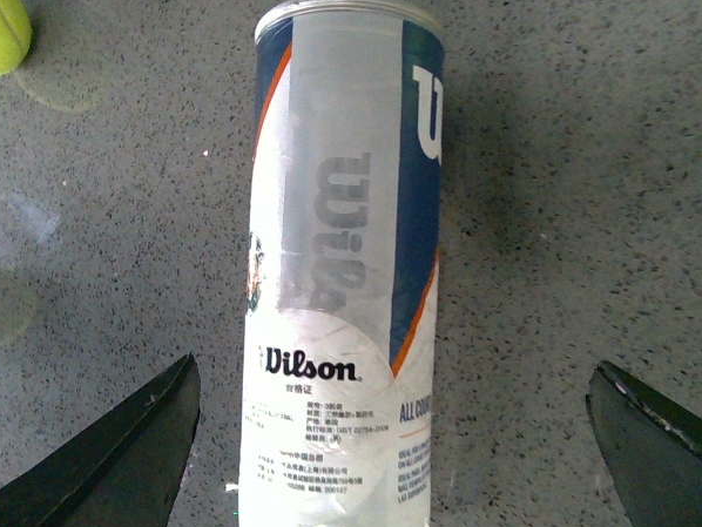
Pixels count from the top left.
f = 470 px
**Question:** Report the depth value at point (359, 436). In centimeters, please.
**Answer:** Relative to the camera, point (359, 436) sits at a depth of 13.9 cm.

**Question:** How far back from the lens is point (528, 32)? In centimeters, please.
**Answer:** Point (528, 32) lies at roughly 19.8 cm from the camera.

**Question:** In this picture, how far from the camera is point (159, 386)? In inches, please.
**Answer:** The distance from the camera to point (159, 386) is 3.3 in.

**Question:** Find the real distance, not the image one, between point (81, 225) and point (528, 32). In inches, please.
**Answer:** Between point (81, 225) and point (528, 32), the distance is 10.8 in.

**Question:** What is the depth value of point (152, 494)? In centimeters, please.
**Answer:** Point (152, 494) has a depth from the camera of 8.0 cm.

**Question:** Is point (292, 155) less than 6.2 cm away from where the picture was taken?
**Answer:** no

